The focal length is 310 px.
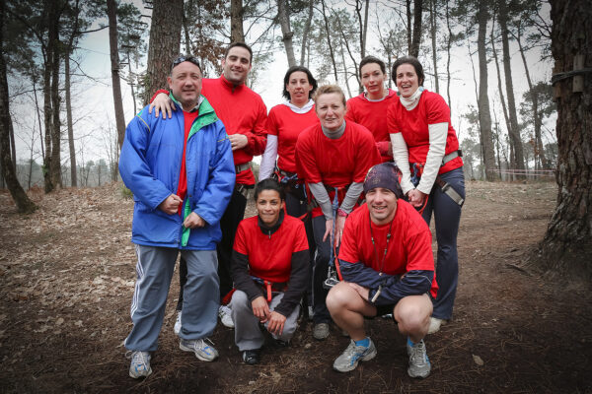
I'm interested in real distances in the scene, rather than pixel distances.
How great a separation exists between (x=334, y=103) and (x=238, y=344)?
2.41 metres

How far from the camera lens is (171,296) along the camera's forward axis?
4309 mm

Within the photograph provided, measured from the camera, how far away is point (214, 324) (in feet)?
9.36

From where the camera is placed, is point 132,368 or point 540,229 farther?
point 540,229

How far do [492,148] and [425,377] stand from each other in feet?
61.4

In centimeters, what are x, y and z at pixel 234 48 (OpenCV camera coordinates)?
(-66, -160, 332)

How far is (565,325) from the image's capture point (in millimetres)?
2775

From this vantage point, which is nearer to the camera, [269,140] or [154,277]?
[154,277]

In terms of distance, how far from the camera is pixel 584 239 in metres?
3.18

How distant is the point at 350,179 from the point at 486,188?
11.7 meters

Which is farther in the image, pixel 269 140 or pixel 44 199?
pixel 44 199

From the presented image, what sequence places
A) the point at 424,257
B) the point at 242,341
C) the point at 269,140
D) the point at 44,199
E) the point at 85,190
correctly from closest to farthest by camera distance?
the point at 424,257 → the point at 242,341 → the point at 269,140 → the point at 44,199 → the point at 85,190

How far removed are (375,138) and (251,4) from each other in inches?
417

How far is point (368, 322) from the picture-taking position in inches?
132

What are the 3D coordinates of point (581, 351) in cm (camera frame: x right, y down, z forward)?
(229, 124, 247)

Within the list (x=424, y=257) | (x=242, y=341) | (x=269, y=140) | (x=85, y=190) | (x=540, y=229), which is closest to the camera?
(x=424, y=257)

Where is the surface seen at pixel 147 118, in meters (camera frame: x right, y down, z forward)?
(-1.29, -0.68, 2.69)

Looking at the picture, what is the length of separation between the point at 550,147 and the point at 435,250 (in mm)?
32050

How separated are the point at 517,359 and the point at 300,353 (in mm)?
1809

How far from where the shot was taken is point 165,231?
8.48 feet

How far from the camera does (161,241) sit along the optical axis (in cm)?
256

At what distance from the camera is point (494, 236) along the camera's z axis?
544 cm

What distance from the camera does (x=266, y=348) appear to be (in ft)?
9.97
